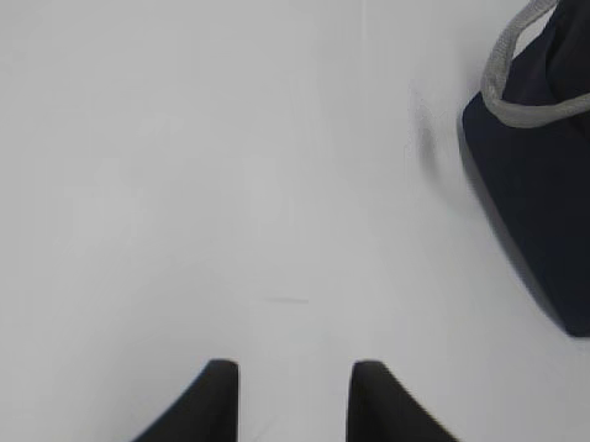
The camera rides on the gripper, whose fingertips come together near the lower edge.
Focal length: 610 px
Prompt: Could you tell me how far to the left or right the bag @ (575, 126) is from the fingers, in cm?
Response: 17.2 centimeters to the right

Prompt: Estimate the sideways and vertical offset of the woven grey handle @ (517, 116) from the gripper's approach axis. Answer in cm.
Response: 14.0 centimeters to the right; 2.8 centimeters up

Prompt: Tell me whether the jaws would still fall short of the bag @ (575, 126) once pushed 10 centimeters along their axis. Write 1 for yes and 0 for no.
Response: 1

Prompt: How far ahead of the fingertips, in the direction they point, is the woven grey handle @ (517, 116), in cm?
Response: 29.6 centimeters

